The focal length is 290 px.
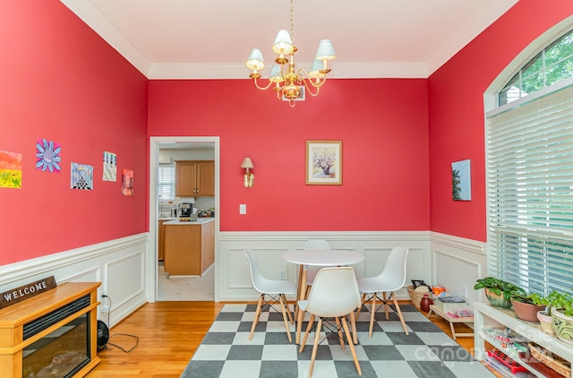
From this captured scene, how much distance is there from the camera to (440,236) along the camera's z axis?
11.5 ft

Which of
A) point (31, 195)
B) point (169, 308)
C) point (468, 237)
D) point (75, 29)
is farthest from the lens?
point (169, 308)

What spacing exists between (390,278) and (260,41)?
9.53ft

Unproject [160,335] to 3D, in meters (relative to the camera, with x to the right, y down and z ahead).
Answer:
(-1.23, 1.43, 2.87)

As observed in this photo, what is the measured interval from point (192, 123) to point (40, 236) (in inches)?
85.2

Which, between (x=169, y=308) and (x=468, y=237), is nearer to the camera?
(x=468, y=237)

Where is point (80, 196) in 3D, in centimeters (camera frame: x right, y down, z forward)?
(-180, 7, 256)

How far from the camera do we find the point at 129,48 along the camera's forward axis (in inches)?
130

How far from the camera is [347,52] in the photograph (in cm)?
351

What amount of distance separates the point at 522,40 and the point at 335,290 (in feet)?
8.06

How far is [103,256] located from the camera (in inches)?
113

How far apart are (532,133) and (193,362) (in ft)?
10.5

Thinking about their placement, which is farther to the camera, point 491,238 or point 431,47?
point 431,47

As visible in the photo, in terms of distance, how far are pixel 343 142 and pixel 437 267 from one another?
193 centimetres

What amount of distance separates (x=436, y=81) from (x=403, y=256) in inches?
87.7

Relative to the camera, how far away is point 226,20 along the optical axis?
2.85m

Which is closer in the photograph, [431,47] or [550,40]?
[550,40]

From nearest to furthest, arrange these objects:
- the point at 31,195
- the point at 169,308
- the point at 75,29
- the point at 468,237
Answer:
the point at 31,195 < the point at 75,29 < the point at 468,237 < the point at 169,308

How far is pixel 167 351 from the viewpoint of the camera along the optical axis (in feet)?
8.38

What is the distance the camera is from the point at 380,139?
3850mm

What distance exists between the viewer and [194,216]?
545 cm

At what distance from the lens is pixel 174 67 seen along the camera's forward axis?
381cm

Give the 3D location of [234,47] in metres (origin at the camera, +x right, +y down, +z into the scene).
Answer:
(-0.60, -1.62, 3.36)
